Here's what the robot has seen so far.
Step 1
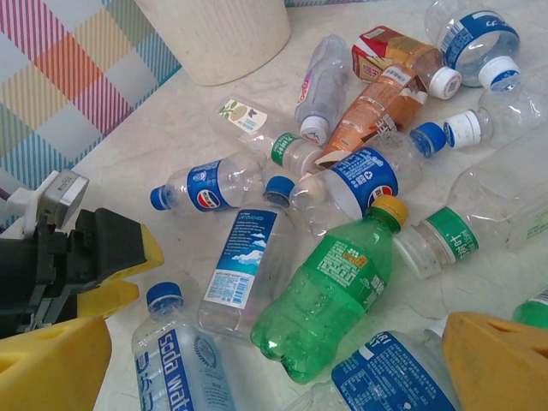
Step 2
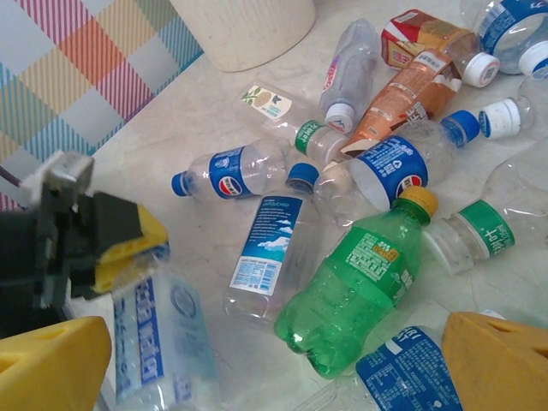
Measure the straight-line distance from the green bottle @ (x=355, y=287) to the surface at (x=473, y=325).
Approximately 6.0 in.
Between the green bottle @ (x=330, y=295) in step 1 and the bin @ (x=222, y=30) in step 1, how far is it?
roughly 18.4 in
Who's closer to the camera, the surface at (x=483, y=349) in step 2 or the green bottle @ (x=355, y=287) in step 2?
It's the surface at (x=483, y=349) in step 2.
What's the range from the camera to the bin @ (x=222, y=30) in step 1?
Roughly 20.9 in.
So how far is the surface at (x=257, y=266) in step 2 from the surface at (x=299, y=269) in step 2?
Looks like 1.6 in.
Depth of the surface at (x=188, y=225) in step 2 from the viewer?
16.5 in from the camera.
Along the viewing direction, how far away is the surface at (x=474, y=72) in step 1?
The surface at (x=474, y=72) in step 1 sits about 13.7 in away.
